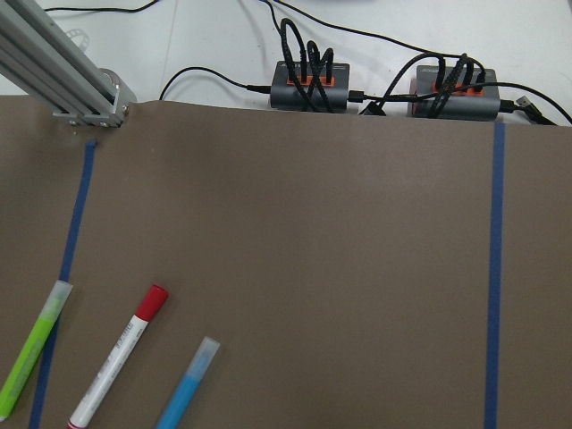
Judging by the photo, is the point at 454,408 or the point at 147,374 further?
the point at 147,374

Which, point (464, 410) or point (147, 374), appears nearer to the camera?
point (464, 410)

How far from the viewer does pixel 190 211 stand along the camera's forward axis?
0.404m

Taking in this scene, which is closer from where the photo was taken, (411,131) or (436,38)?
(411,131)

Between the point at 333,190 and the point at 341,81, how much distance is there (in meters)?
0.176

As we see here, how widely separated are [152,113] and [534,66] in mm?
465

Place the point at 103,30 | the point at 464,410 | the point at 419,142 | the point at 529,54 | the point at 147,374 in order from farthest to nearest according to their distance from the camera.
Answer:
the point at 103,30 → the point at 529,54 → the point at 419,142 → the point at 147,374 → the point at 464,410

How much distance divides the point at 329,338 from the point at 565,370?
19.9 cm

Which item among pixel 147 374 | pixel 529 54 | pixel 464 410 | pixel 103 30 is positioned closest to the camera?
pixel 464 410

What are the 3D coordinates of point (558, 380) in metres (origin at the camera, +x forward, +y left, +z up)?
(0.344, -0.228, -0.140)

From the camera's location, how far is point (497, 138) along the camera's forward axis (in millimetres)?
393

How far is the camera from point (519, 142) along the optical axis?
15.37 inches

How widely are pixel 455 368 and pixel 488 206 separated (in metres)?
0.149

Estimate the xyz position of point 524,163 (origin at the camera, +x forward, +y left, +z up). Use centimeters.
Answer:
(38.6, -22.3, 4.7)

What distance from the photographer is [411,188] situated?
0.390 metres

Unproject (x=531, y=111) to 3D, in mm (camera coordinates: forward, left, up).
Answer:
(489, -291, 121)

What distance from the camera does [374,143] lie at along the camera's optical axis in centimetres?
40.3

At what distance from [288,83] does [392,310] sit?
296mm

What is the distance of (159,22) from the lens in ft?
1.896

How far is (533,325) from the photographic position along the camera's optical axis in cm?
35.5

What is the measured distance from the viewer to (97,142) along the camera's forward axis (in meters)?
0.427

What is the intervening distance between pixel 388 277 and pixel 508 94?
11.84 inches

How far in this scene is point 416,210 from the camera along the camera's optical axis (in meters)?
0.385
